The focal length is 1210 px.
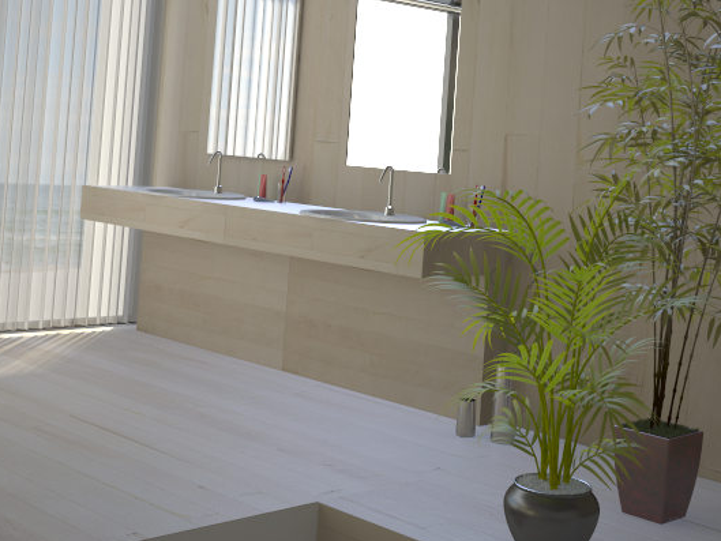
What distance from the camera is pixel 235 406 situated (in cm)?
498

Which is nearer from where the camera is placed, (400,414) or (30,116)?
(400,414)

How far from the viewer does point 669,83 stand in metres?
3.66

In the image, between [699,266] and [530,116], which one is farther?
[530,116]

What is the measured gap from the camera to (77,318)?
21.3 ft

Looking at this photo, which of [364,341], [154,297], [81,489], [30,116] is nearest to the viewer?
[81,489]

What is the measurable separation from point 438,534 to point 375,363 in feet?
5.94

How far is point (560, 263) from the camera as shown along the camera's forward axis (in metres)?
4.77

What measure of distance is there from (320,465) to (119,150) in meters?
2.86

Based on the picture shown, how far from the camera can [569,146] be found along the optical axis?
4.71m

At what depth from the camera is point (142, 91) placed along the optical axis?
21.4ft

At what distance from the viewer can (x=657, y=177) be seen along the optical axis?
339cm

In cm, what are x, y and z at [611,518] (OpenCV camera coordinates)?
(77, 75, 381)

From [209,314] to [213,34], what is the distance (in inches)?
57.8

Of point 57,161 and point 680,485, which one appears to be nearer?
point 680,485

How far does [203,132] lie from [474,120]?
188 centimetres

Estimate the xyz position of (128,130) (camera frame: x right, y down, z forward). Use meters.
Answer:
(-1.25, -0.76, 6.49)

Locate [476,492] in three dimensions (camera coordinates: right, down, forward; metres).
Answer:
(0.37, 0.70, 4.00)

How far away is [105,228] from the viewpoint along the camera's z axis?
21.2 ft

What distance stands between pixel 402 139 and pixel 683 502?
2150 mm

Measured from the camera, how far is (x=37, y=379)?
17.2 feet

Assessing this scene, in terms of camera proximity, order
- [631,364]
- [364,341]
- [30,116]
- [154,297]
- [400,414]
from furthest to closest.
1. [154,297]
2. [30,116]
3. [364,341]
4. [400,414]
5. [631,364]

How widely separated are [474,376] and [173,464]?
4.49ft
